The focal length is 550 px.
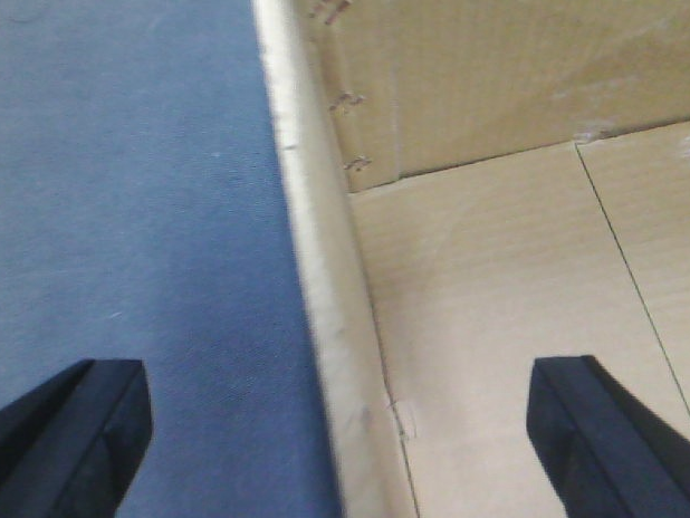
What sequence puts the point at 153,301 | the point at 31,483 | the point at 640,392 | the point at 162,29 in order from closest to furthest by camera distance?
the point at 31,483 → the point at 640,392 → the point at 153,301 → the point at 162,29

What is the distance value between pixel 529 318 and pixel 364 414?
231 mm

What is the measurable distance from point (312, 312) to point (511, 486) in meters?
0.210

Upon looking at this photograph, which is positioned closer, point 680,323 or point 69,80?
point 680,323

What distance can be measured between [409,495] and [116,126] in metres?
0.326

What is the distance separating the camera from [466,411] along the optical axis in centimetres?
27.2

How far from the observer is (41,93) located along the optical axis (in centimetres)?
43.2

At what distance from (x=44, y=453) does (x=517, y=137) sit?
0.952 ft

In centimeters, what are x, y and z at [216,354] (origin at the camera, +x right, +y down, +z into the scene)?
(-7.6, 5.7, 32.9)

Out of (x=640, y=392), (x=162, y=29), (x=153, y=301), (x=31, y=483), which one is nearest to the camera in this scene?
(x=31, y=483)

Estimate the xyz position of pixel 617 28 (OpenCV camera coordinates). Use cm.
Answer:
(12.2, -10.3, 24.7)

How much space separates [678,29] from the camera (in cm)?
25.7

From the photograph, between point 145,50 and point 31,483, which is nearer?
point 31,483

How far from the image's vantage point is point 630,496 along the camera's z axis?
7.2cm

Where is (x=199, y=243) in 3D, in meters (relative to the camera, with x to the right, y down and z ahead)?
(-0.096, -0.010, 0.362)

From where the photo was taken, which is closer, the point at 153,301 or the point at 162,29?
the point at 153,301

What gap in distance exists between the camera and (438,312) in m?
0.293

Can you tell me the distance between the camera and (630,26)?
0.247 meters

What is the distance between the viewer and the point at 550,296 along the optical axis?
0.971 ft

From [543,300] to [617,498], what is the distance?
0.764 ft

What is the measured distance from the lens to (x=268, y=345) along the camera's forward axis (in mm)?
323

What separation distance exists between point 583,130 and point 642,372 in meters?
0.136

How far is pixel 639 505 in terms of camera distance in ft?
0.231
